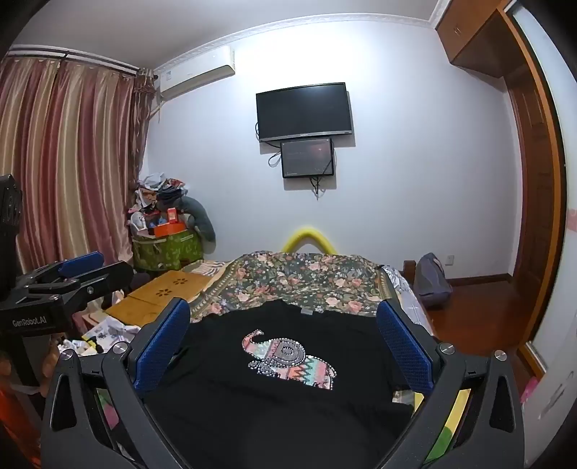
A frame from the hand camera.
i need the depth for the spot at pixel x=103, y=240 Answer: 56.8 inches
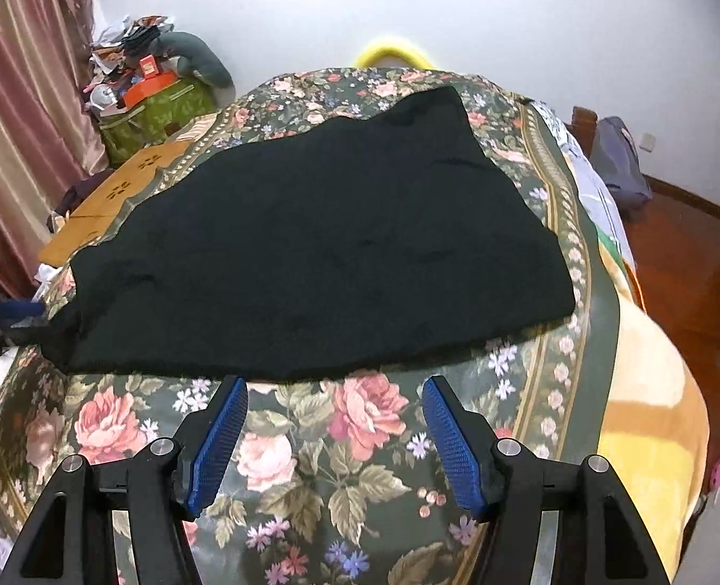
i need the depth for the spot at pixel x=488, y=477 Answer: 2.6 inches
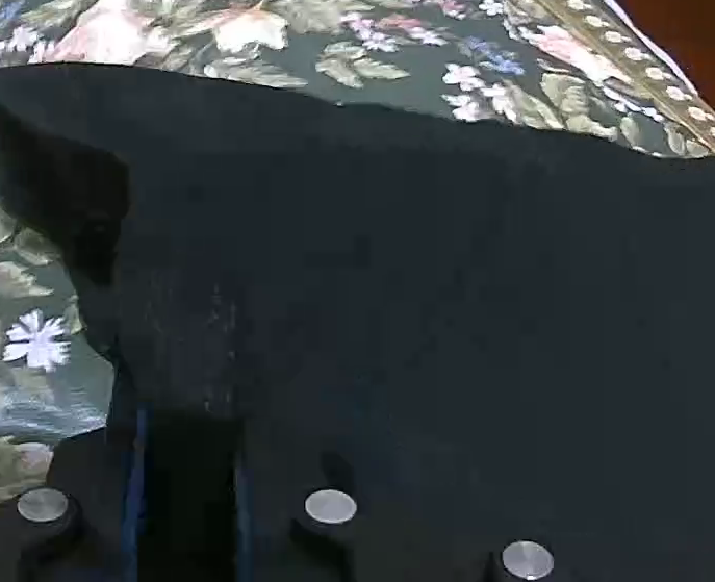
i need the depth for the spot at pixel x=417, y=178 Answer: 6.7 inches
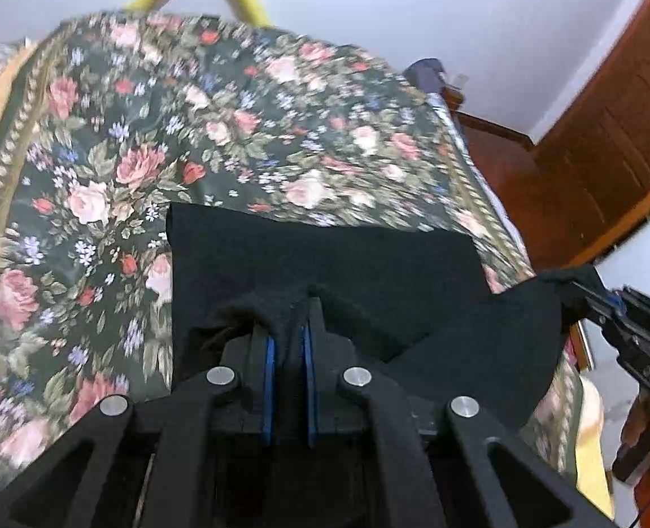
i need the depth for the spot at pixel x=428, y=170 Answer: 20.0 inches
